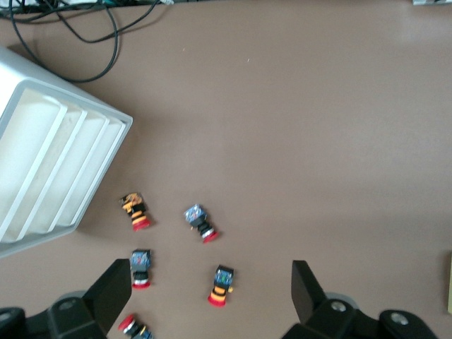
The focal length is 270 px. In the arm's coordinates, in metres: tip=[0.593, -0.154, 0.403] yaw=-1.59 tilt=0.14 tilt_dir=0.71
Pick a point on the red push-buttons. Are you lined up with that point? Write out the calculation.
Red push-buttons: pixel (222, 284)
Where the gripper would land: (241, 205)
Offset right in the image ≈ -0.041 m
Offset up in the image ≈ -0.160 m
Image right, in the arm's axes = (cos(yaw), sin(yaw)) = (cos(-1.59), sin(-1.59)) = (-0.019, -1.000)
Image up, in the arm's axes = (-sin(yaw), cos(yaw)) = (1.000, -0.019)
Move = offset right × image right + offset up × image up = -0.041 × (-0.019, -1.000) + (-0.160) × (1.000, -0.019) = (-0.159, 0.044) m
Goal = tip + move = (0.593, -0.154) + (-0.159, 0.044) = (0.434, -0.110) m
Length of the move = √((-0.159)² + 0.044²) = 0.165 m
Lined up (within 0.02 m)? 0.165 ≥ 0.02, so no
